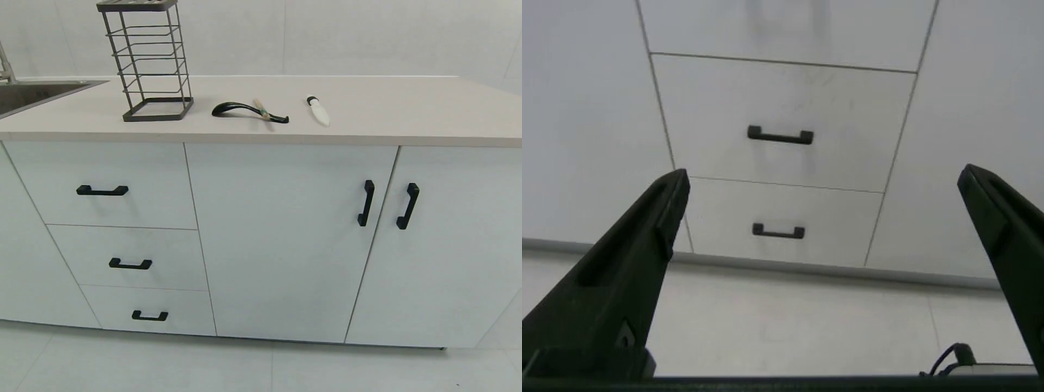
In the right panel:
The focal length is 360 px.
- the flat white drawers at pixel (780,120) depth (from camera): 21.9 inches
- farther-by point (751,351) vs point (753,80): 8.2 inches
- distance camera to point (861,324): 30.3 inches
- closer to camera (point (652,29) vs point (882,362)): point (652,29)
- point (882,362) to the flat white drawers at pixel (780,120) dist: 20.8 inches
- depth at point (551,56): 21.2 inches
